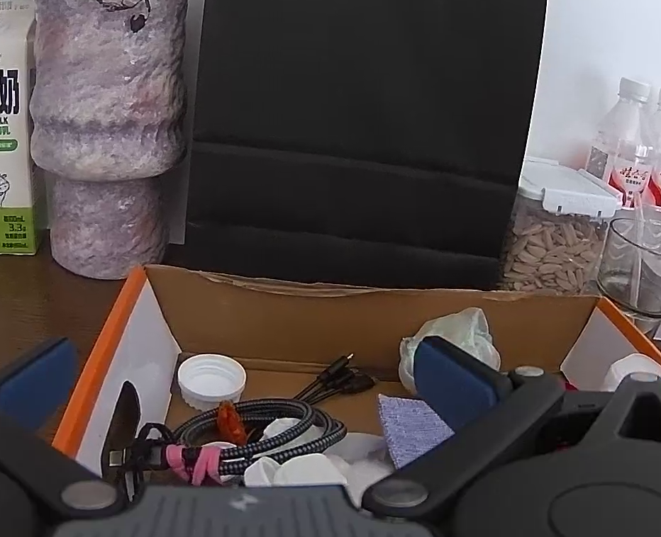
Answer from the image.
point [596, 432] vs point [423, 143] nearer camera ... point [596, 432]
proximity winner point [508, 189] vs point [300, 457] ... point [300, 457]
point [620, 7] distance to camera ... 17.4in
distance from camera to point [125, 416] ... 9.3in
point [417, 186] range from camera ... 15.7in
